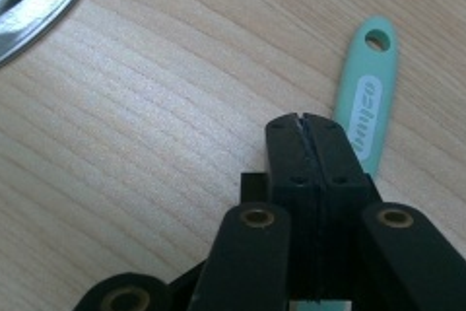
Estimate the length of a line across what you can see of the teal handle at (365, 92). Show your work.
Actual size ≈ 1.5 cm
Endpoints: (341, 87), (392, 98)
Size in pixels = √((392 − 341)² + (98 − 87)²) = 52 px
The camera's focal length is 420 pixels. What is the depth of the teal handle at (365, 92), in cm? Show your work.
Depth = focal length × actual size / size in pixels = 420 × 1.5 / 52 = 12.1 cm
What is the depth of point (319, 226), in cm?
7.7
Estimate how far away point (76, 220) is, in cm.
10.7
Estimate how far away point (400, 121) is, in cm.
12.2
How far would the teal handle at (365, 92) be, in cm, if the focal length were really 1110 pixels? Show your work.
Depth = focal length × actual size / size in pixels = 1110 × 1.5 / 52 = 32.0 cm
